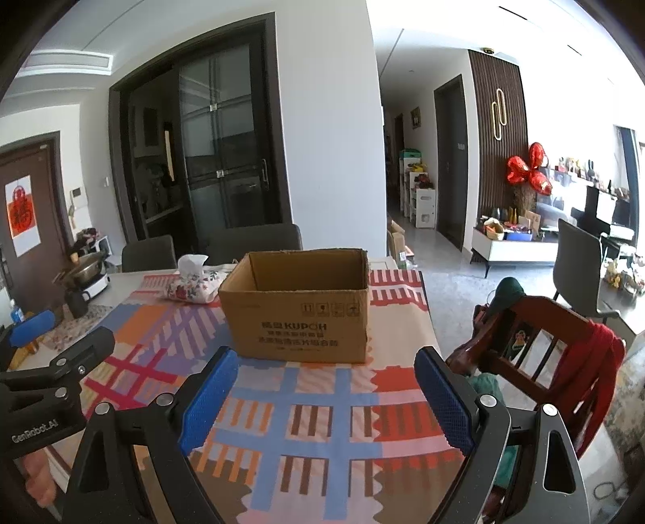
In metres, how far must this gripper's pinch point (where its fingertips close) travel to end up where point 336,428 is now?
0.233

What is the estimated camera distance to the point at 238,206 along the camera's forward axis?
1615 mm

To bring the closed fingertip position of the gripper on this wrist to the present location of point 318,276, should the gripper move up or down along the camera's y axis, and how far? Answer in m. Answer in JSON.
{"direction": "up", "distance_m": 0.038}

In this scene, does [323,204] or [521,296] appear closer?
[521,296]

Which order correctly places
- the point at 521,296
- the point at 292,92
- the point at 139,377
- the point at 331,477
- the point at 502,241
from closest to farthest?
the point at 331,477
the point at 139,377
the point at 521,296
the point at 292,92
the point at 502,241

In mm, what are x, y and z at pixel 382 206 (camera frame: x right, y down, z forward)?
(349, -436, 1465)

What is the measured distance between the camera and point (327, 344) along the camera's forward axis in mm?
381

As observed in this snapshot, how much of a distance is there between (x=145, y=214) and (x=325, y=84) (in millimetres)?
2348

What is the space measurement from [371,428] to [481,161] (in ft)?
8.247

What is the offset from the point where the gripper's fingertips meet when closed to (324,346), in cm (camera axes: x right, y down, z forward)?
(-0.4, 7.3, 25.5)

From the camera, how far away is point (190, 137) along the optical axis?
137.6 cm

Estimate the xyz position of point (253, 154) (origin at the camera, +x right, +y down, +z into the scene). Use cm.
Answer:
(-47.9, -81.0, 144.5)

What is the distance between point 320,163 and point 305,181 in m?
0.143

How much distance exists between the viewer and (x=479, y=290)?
1.850m

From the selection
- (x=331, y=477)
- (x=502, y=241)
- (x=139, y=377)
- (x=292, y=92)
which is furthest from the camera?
(x=502, y=241)

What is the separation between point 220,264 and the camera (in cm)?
88.0

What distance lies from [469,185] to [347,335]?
2.601 m

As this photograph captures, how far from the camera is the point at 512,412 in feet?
0.202

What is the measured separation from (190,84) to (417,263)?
2.585 m

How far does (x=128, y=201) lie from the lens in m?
1.579

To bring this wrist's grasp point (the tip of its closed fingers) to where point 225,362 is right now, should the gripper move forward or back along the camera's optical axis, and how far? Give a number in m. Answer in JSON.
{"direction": "back", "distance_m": 0.032}

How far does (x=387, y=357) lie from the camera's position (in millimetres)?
403

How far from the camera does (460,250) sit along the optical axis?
2.626 metres

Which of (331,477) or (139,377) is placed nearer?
(331,477)

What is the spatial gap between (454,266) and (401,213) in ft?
6.927

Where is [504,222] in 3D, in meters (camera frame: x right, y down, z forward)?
(1.727, -0.533, 1.915)
